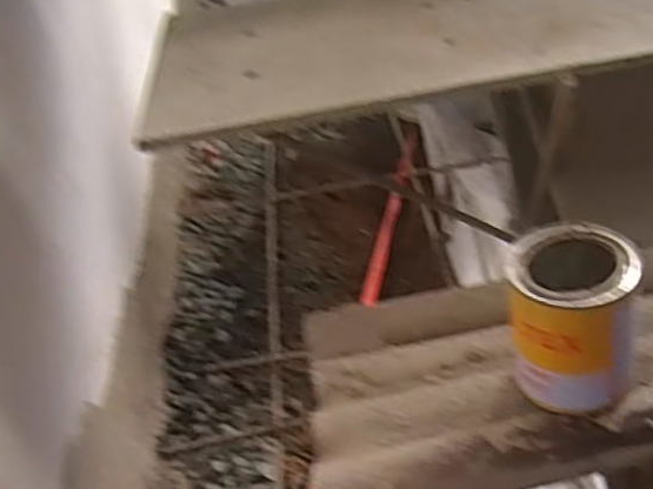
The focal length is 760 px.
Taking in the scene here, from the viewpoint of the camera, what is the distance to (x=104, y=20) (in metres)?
1.477

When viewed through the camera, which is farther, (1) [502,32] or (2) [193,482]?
(2) [193,482]

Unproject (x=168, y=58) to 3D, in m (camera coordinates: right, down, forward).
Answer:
(-0.126, -0.161, 0.722)

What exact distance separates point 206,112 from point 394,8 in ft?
0.722

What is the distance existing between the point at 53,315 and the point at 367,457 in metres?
0.555

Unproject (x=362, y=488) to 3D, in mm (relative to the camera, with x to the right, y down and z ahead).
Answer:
(26, 153, 482)

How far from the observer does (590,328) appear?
1.448 feet

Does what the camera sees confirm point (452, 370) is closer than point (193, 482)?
Yes

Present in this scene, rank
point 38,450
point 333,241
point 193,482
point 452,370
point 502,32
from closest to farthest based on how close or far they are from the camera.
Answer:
point 452,370, point 502,32, point 38,450, point 193,482, point 333,241

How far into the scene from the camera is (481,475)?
18.66 inches

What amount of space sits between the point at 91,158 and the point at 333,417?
30.45 inches

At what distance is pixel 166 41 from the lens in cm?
76.6

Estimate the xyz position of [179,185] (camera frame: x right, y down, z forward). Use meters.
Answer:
(-0.284, -0.122, 1.730)

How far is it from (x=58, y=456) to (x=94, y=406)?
124mm

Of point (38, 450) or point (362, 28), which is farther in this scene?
point (38, 450)

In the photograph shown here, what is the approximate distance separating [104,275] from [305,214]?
0.542 m

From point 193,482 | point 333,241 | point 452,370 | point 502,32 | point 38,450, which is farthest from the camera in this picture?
point 333,241

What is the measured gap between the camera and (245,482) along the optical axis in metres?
1.090

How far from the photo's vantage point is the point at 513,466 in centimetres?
47.3

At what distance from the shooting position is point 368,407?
0.536 metres

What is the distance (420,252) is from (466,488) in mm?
1000

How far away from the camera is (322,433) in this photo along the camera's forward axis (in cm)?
52.7

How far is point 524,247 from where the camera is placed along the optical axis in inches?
19.03
